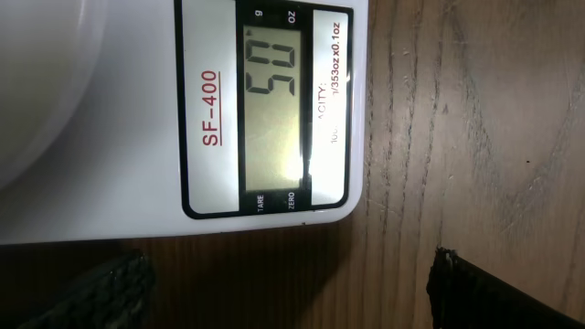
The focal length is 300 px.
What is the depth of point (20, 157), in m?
0.08
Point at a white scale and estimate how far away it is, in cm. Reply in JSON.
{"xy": [207, 145], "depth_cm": 9.1}
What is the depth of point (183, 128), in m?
0.09
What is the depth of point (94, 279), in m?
0.07
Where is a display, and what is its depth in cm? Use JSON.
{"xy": [271, 44], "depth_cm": 9.3}
